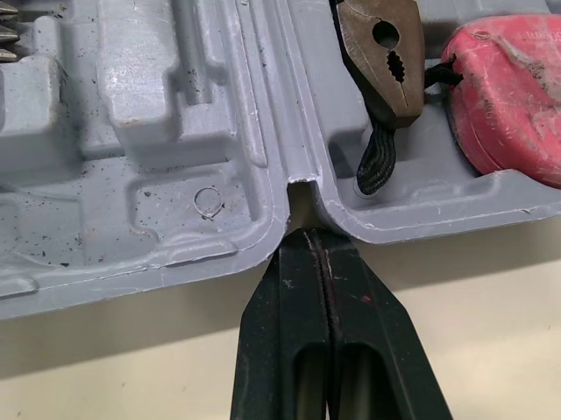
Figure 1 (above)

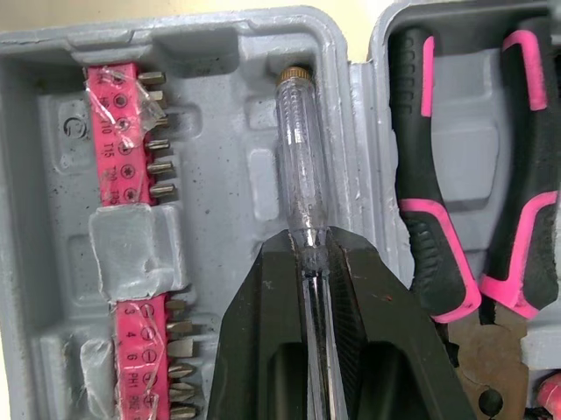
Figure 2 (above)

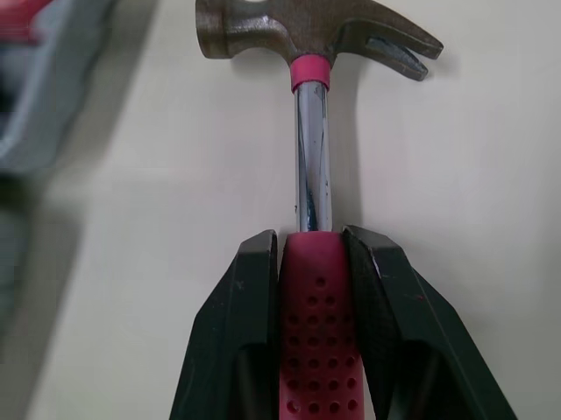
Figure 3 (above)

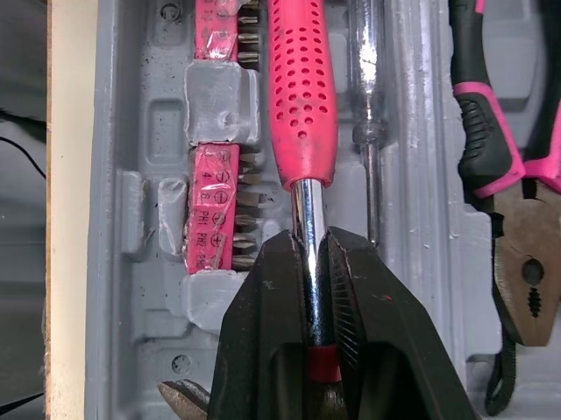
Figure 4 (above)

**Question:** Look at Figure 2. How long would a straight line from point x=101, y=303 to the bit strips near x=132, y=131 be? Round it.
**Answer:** 6 cm

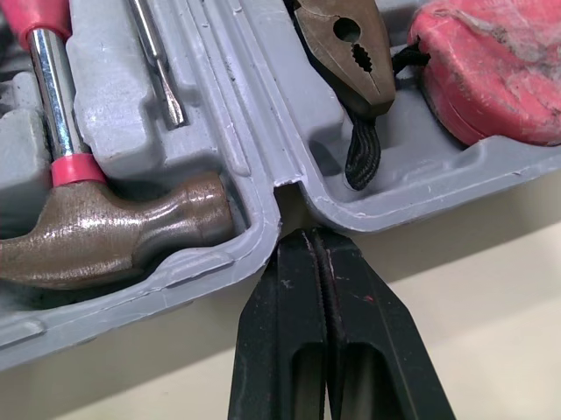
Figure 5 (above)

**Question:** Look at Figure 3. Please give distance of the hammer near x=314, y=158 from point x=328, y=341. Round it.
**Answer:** 5 cm

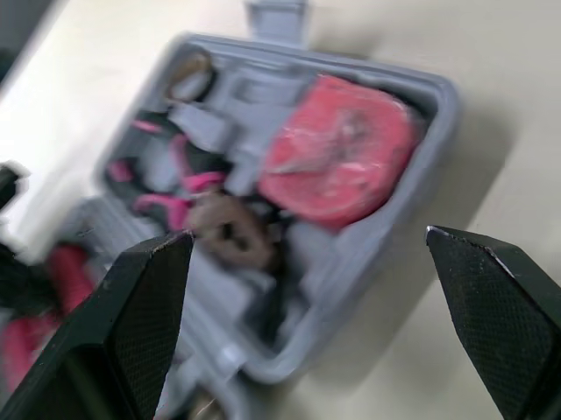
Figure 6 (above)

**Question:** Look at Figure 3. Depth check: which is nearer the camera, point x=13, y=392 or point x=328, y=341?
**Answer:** Point x=328, y=341

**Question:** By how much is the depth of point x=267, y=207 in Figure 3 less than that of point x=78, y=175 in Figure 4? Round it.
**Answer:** 4 cm

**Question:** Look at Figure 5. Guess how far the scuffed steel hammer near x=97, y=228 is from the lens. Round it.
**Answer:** 8 cm

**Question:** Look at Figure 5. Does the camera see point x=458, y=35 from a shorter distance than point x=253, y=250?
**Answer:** No

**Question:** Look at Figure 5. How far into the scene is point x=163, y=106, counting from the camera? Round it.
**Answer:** 10 cm

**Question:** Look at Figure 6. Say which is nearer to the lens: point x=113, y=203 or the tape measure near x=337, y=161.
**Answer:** The tape measure near x=337, y=161

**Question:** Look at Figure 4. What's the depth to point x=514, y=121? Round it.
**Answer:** 14 cm

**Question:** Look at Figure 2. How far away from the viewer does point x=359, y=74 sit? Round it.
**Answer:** 11 cm

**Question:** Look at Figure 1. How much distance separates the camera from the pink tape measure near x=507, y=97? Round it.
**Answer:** 9 cm

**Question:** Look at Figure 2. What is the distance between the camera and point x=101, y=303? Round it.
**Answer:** 12 cm

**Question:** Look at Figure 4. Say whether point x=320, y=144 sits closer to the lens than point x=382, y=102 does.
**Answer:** Yes

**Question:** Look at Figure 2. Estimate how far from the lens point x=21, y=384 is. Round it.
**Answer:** 11 cm

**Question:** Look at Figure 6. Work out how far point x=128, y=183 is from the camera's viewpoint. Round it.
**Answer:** 22 cm

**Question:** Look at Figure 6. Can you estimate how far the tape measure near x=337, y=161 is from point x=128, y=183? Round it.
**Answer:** 15 cm

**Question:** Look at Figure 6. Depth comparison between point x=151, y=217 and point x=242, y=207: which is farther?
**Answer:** Point x=151, y=217

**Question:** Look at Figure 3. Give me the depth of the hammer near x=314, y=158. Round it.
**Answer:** 9 cm

